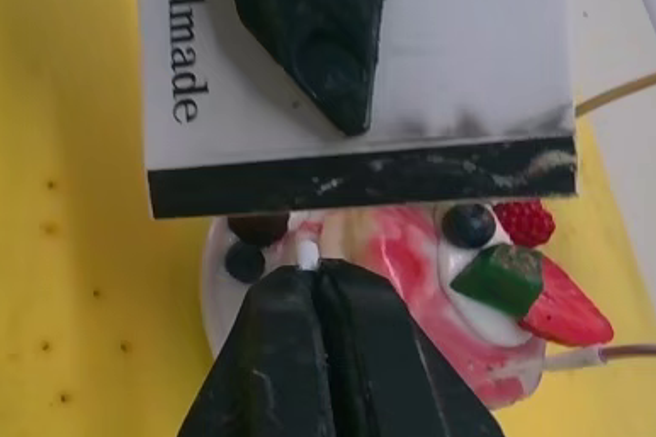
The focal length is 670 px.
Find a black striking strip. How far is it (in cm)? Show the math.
Location: (531, 167)
Opposite edges: (150, 191), (574, 165)
Span in pixels = sqrt((574 - 150)**2 + (191 - 165)**2) = 425 px
Real span ~ 7.9 cm
Depth = focal length * real span / span in pixels = 670 * 7.9 / 425 = 12.5 cm
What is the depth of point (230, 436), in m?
0.066
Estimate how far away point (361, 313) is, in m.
0.078
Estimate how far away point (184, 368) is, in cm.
21.0
